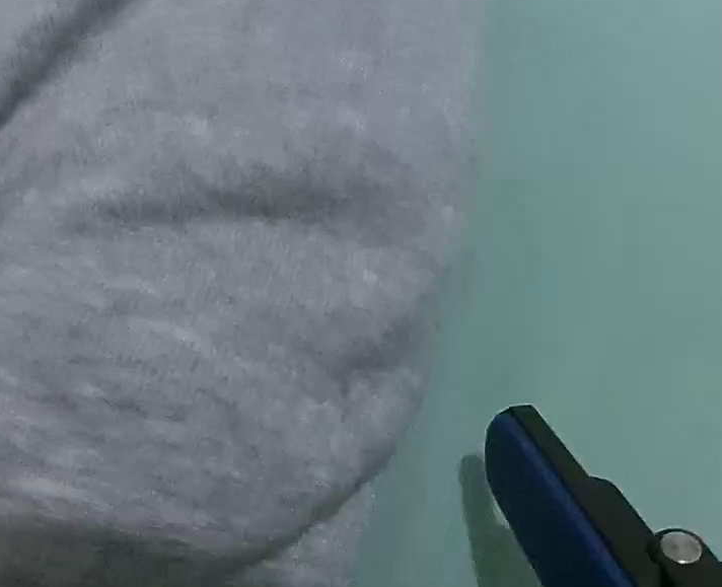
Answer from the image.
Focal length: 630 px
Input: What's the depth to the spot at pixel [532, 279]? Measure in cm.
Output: 13.8 cm
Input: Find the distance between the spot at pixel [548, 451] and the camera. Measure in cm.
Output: 9.6 cm
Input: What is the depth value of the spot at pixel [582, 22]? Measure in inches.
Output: 7.7 in
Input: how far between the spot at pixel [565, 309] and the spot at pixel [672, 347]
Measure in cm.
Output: 2.8 cm
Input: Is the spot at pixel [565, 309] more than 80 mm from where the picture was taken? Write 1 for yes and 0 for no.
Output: 1
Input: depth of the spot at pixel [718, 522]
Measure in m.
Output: 0.111 m
